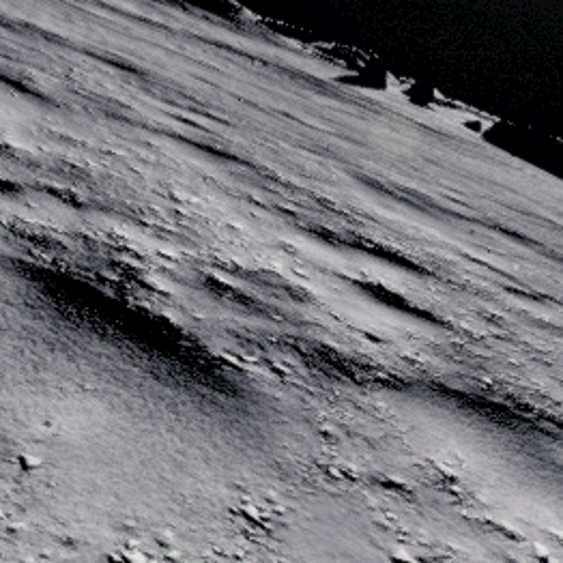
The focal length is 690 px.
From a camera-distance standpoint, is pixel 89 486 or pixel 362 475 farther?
pixel 362 475

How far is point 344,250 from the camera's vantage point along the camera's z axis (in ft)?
15.8

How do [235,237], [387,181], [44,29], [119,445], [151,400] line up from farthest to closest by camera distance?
[44,29], [387,181], [235,237], [151,400], [119,445]

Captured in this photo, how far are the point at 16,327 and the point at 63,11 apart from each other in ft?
46.2

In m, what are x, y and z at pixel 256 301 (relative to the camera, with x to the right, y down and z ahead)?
(-0.10, 0.09, 3.31)

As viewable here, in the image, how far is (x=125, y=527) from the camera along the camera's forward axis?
1.70 m

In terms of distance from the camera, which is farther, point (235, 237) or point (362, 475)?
point (235, 237)

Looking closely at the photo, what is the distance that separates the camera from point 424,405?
114 inches

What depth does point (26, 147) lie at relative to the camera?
14.2 ft

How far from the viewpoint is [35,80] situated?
644 centimetres

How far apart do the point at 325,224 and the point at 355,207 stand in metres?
1.19

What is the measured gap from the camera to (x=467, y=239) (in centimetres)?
704

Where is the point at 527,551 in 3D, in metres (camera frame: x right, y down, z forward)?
(0.78, 0.85, 2.16)

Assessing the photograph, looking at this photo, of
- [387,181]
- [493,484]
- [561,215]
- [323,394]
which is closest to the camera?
[493,484]

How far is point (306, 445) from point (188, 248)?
1654 millimetres

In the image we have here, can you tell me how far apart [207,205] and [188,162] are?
1129mm

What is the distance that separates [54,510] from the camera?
1.67 metres

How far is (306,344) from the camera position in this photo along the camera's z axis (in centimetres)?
305

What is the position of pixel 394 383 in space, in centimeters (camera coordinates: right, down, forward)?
(50, 44, 299)

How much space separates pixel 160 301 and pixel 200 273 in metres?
0.49

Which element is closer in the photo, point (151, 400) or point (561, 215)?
point (151, 400)

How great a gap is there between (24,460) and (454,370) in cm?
219

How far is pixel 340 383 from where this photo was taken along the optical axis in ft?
9.21
